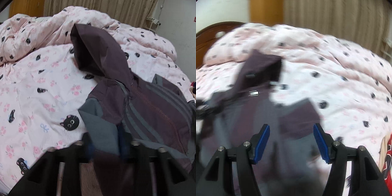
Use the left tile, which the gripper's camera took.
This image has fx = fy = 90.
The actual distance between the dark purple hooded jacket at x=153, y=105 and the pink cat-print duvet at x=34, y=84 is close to 30 cm.
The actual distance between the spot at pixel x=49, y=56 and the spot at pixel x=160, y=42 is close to 70 cm.
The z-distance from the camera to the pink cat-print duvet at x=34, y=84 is 21 cm.
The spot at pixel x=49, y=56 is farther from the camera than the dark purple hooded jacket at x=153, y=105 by 14 cm.
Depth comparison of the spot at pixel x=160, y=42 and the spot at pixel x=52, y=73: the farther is the spot at pixel x=160, y=42.
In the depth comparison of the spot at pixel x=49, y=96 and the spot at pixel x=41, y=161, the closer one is the spot at pixel x=41, y=161.
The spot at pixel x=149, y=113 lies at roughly 16 cm from the camera.
